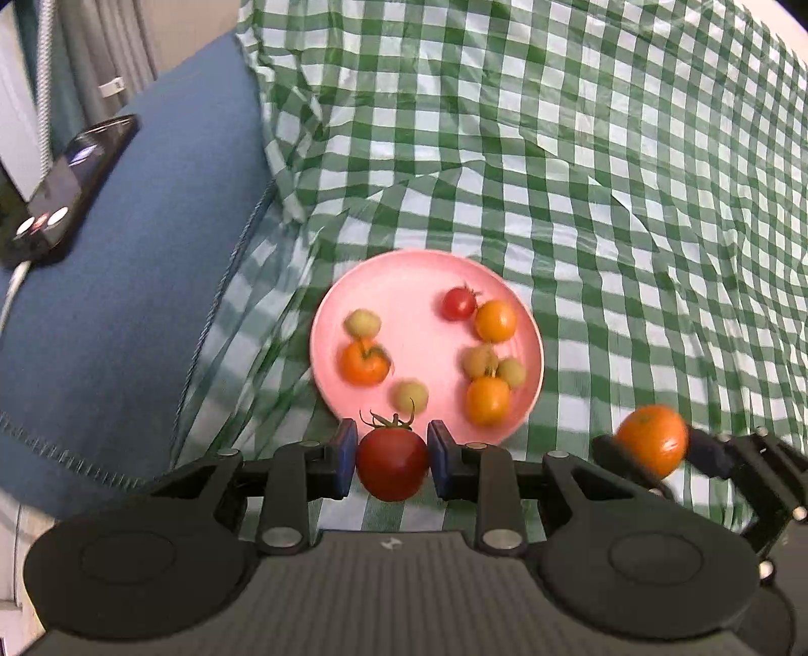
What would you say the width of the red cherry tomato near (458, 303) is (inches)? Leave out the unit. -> 1.3
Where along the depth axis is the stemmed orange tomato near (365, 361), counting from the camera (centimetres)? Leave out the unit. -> 28.6
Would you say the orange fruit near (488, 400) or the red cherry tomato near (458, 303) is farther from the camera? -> red cherry tomato
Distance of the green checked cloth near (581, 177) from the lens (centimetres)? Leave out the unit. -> 43.5
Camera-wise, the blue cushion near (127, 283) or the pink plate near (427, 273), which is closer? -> blue cushion
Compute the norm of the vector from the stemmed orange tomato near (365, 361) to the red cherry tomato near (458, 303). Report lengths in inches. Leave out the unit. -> 4.0
